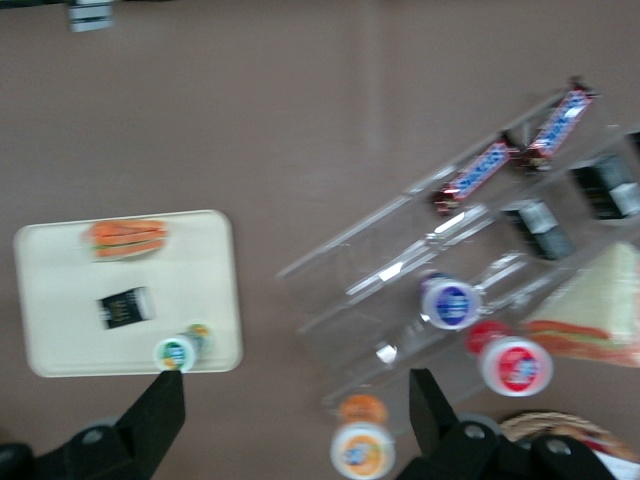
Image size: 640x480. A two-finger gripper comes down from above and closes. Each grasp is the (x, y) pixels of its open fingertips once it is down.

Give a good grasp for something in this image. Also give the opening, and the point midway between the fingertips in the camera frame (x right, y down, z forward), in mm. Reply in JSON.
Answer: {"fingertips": [[422, 322], [471, 277]], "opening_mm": 78, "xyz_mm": [145, 70, 456]}

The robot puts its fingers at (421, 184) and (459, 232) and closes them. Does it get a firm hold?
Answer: No

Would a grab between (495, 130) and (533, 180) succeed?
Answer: Yes

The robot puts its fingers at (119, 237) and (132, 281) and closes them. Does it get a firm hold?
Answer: No

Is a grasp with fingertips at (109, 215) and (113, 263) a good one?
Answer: Yes

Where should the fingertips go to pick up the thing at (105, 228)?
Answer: [[112, 209], [120, 269]]

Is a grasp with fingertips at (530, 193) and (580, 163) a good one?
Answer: No

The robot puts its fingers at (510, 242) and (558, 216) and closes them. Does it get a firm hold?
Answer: Yes

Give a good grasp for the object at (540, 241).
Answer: [[515, 255], [554, 206]]

